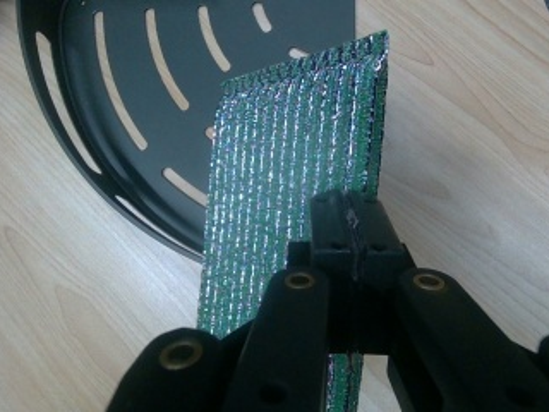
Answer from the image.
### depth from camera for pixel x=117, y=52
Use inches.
11.2 in

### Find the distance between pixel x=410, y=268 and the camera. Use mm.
76 mm

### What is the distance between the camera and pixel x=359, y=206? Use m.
0.099 m

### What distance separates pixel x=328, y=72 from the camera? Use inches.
5.2 in

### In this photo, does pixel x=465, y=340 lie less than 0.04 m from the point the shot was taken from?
no

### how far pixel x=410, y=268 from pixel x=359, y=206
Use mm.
27 mm

